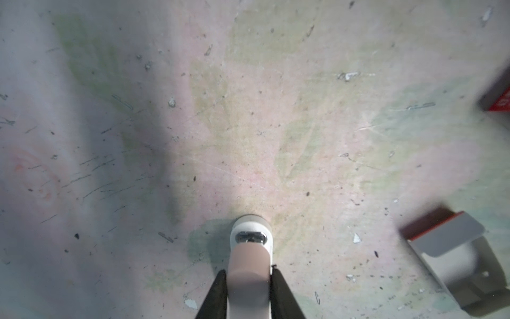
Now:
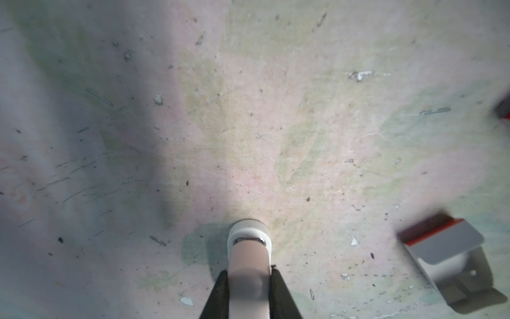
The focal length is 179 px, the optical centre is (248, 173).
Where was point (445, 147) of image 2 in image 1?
[436, 140]
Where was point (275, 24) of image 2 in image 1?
[271, 36]
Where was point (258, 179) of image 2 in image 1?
[260, 174]
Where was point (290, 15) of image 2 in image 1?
[283, 28]
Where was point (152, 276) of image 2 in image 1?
[158, 275]
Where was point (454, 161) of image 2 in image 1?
[446, 153]
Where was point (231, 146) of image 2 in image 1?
[234, 143]
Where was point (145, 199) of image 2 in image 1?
[156, 194]
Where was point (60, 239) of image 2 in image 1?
[76, 235]
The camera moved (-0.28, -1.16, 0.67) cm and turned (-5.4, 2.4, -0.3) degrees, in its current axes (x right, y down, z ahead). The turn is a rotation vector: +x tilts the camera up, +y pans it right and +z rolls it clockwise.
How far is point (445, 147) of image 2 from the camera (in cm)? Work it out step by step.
In image 1: (436, 140)
Lens distortion: small
Without the rotation = (436, 140) rotated by (5.4, -2.4, 0.3) degrees = (425, 125)
Parallax in y = 125 - 147 = -22 px
Pixels from centre = 125 - 173 = -48 px
Depth = (focal length * move down - pixels from centre * move ahead) / parallax = (179 * (-1.16) - (-48) * 0.67) / (-22) = (-207.64 - (-32.16)) / (-22) = -175.48 / (-22) = 8.0 cm
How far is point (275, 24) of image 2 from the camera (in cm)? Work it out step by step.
In image 1: (271, 36)
Lens distortion: small, but non-square pixels can throw off triangulation
Estimated depth ~ 6.4 cm
